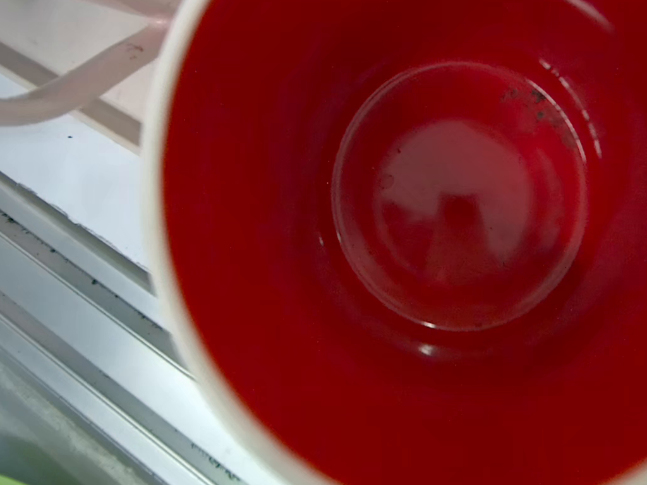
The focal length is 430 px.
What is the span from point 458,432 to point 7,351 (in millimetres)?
216

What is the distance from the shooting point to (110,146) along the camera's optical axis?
19.3 cm

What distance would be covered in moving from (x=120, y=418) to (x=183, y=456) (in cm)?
3.1

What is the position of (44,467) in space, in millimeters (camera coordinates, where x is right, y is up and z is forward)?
(-110, -84, 214)

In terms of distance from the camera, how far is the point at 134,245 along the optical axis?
0.193 m

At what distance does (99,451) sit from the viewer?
0.204 m

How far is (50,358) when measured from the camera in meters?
0.212

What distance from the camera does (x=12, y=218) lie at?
0.216 metres

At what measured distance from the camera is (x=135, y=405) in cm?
19.7

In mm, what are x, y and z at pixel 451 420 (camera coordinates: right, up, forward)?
(22, -28, 72)

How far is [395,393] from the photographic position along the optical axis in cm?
8.1

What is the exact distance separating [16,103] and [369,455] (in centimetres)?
10.7

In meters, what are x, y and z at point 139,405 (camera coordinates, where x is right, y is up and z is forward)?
(-0.069, -0.058, 0.196)

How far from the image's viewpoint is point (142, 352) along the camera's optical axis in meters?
0.195

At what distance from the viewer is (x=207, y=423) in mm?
185

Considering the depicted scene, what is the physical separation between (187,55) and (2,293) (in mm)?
204

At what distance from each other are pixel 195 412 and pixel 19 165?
0.126 metres
